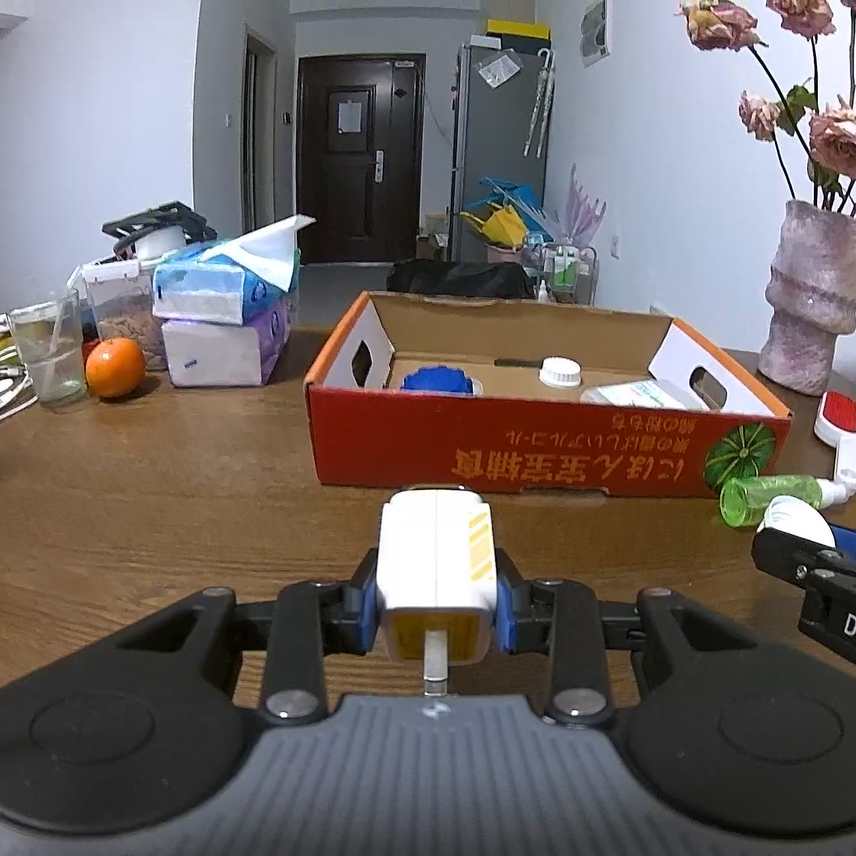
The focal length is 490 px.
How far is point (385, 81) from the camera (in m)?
3.640
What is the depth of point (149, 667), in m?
0.060
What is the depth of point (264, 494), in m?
0.306
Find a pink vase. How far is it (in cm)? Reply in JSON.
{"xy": [819, 263], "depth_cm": 42.9}
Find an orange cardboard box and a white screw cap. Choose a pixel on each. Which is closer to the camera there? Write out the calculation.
Orange cardboard box: at (519, 435), depth ≈ 29.1 cm
White screw cap: at (559, 373), depth ≈ 46.0 cm
Comparison: 29.1 < 46.0
Closer to the camera: orange cardboard box
